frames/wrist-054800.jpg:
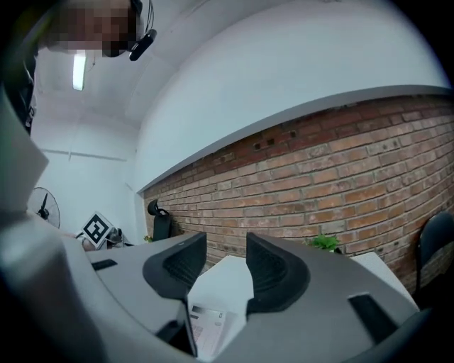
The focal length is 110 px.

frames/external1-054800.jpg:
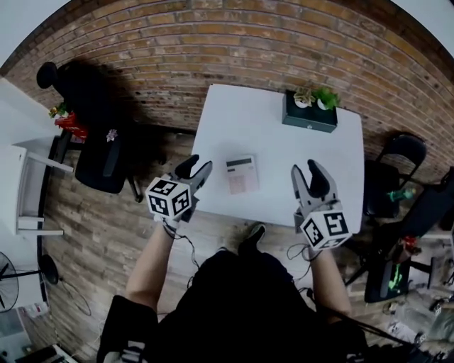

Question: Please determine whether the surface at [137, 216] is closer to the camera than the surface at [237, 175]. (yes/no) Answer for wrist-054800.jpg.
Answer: No

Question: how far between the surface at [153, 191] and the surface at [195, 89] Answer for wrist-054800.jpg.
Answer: 1582 millimetres

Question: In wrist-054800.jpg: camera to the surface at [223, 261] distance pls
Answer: 570 millimetres

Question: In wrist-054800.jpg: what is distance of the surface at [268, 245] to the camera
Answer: 71 millimetres

